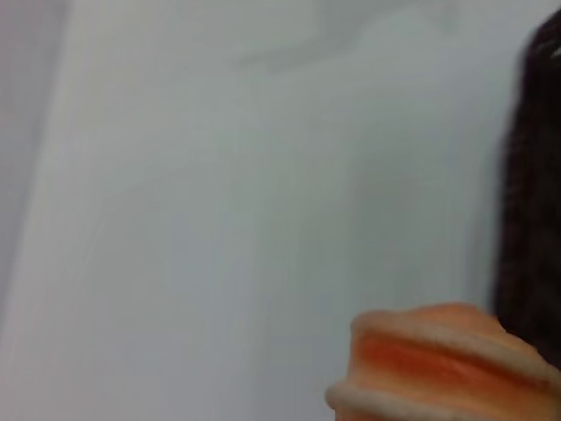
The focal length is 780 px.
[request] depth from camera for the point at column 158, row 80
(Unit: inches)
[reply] 23.0 in
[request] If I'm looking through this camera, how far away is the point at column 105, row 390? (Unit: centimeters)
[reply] 46.6 cm
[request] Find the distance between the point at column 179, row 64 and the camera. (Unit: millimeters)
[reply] 582 mm
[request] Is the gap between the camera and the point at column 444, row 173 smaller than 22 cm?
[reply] no
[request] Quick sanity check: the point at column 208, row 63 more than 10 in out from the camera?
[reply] yes
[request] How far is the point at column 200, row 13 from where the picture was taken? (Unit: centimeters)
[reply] 59.9 cm
